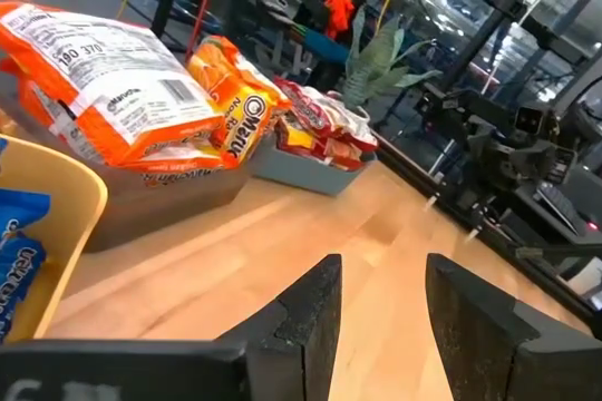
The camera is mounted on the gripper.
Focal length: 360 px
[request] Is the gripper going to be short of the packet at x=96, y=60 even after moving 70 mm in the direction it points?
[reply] Yep
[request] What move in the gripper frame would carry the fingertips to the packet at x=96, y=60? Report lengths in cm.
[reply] It's 17.0 cm to the left, 6.4 cm up and 14.5 cm forward in the gripper's frame.
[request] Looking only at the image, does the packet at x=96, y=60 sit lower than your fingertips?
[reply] Nope.
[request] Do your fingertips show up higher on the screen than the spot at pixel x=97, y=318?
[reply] Yep.
